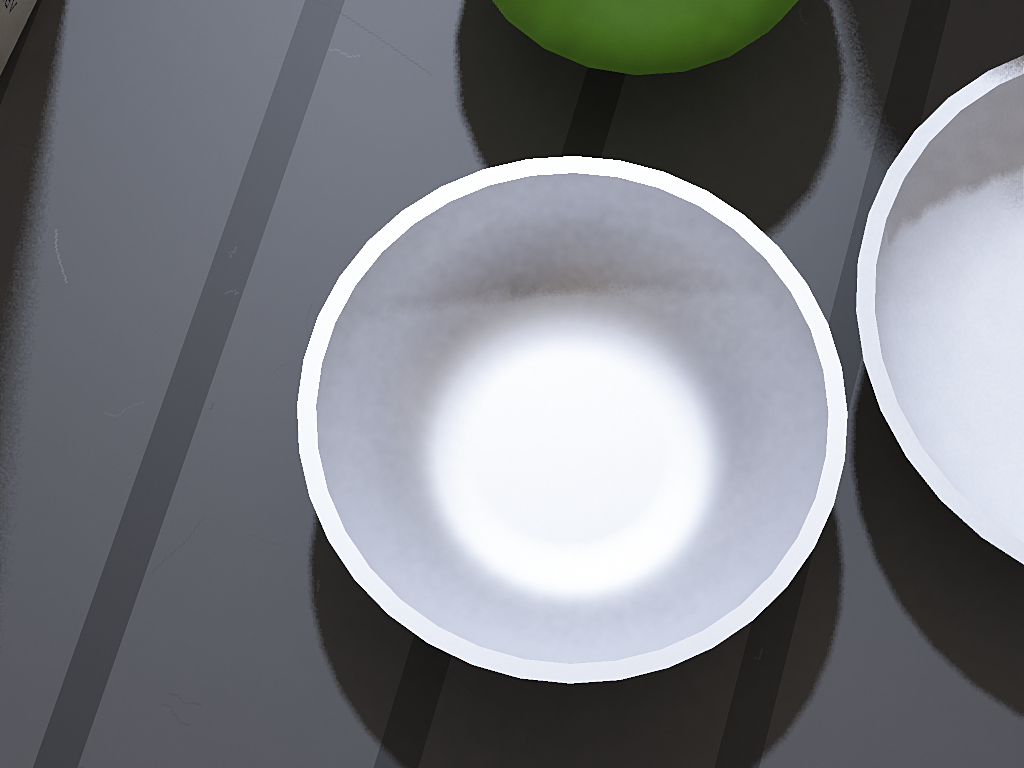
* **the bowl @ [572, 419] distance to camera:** 35.2 cm
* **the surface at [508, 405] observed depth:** 35.3 cm
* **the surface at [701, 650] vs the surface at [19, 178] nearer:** the surface at [701, 650]
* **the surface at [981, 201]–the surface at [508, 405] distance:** 8.9 cm
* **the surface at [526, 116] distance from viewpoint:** 37.3 cm
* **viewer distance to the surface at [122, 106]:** 37.4 cm
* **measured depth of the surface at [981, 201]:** 35.9 cm
